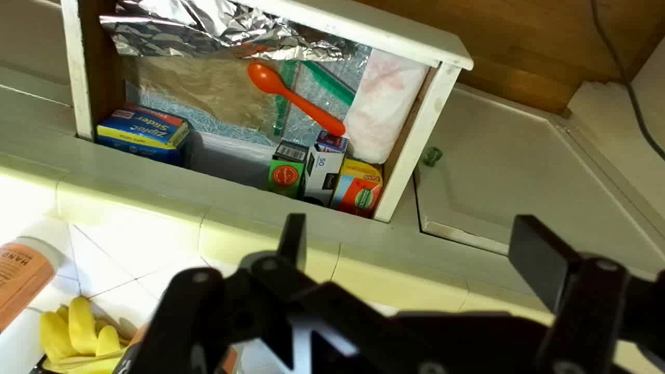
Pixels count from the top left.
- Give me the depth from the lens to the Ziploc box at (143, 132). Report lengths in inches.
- ~20.3in.
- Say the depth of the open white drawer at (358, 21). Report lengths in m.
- ~0.385m.
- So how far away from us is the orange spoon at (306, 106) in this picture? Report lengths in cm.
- ~53.0cm.
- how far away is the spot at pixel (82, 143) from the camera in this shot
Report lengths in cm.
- ~49.0cm.
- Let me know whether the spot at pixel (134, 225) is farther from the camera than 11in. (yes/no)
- Yes.
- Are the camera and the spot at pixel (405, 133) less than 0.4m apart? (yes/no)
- No.
